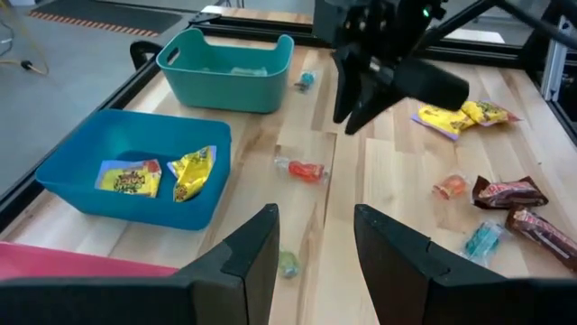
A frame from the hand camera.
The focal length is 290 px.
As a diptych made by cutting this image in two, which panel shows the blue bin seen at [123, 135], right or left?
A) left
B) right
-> A) left
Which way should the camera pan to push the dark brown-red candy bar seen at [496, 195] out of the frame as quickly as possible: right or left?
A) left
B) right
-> A) left
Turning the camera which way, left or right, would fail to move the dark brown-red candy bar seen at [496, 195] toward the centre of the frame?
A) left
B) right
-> A) left
